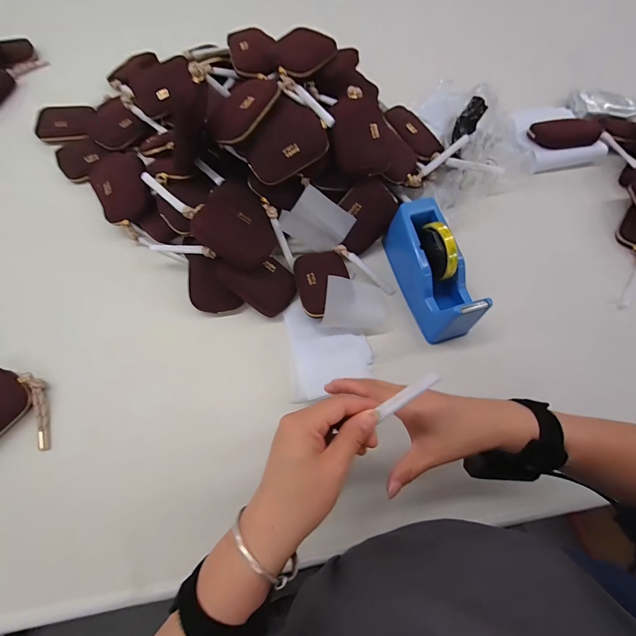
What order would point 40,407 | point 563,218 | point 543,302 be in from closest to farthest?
point 40,407, point 563,218, point 543,302

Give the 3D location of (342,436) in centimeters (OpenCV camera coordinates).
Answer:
(1.8, 9.3, 24.2)

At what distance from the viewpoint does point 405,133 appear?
1.802 feet

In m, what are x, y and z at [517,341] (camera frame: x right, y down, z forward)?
(0.518, 0.064, 0.818)

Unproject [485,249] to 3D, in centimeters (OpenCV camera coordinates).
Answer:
(42.2, -17.2, 79.6)

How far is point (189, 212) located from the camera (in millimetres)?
460

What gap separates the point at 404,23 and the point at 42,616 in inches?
68.50

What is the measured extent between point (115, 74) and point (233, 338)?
688 millimetres

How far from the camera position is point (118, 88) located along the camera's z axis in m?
0.67

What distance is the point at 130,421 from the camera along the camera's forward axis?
0.43 meters

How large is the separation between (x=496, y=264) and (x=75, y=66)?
1.10 meters

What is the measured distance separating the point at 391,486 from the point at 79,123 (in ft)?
2.72

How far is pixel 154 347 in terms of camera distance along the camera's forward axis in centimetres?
46.1

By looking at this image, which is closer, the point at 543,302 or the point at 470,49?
the point at 543,302

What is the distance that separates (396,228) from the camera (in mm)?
488

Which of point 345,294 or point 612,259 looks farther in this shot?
point 612,259

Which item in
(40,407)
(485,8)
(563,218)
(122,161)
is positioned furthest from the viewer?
(485,8)

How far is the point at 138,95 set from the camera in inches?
23.14

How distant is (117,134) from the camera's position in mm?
586

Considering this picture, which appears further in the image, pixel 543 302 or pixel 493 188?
pixel 543 302

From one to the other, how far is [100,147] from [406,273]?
614 mm

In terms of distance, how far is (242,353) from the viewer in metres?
0.49

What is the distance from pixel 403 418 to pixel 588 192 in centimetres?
62.8
